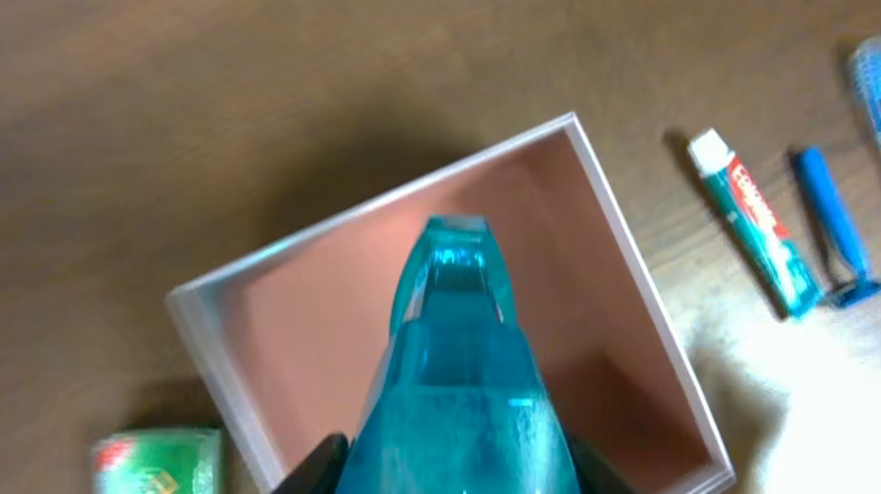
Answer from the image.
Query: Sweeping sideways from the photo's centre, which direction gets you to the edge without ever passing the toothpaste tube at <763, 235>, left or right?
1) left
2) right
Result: 1
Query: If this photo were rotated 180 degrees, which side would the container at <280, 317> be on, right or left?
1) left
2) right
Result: 2
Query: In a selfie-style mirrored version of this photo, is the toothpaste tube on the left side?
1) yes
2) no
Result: 1
